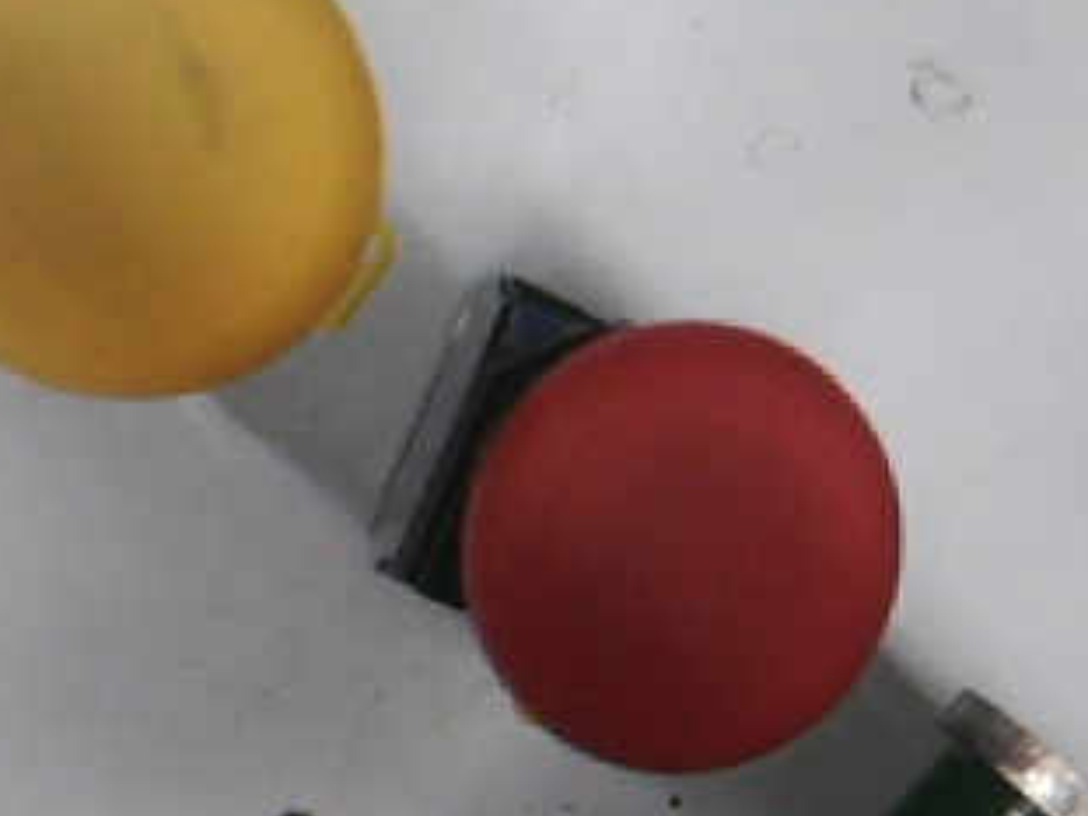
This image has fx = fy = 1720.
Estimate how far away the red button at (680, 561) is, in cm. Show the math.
True size ~ 3.8 cm
Opposite edges: (680, 323), (680, 768)
Size in the image = 768 - 323 = 445 px
Depth = focal length * true size / size in the image = 1720 * 3.8 / 445 = 14.7 cm
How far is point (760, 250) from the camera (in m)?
0.221
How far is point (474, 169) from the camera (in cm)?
20.8
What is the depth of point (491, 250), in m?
0.211
